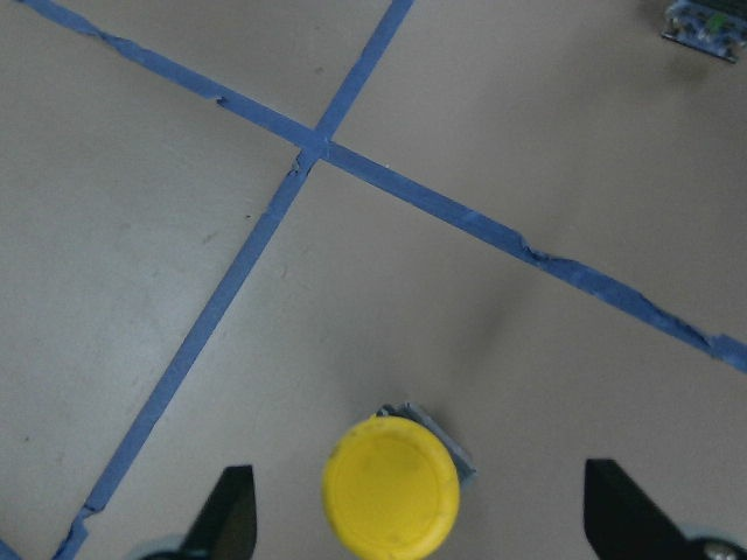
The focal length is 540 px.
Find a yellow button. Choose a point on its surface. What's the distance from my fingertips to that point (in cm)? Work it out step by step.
Where the fingertips would meet: pixel (415, 475), depth ≈ 16.0 cm
Yellow button: pixel (390, 487), depth ≈ 14.8 cm
Ahead = object depth - fingertip depth = 14.8 - 16.0 = -1.2 cm
Right of the fingertips ≈ -0.8 cm
Down from the fingertips ≈ -0.1 cm
Distance = √(ahead² + right² + down²) = √((-1.2)² + (-0.8)² + (-0.1)²) = 1.4 cm
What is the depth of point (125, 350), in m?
0.259
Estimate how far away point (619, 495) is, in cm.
12.5
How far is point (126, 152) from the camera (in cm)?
28.1
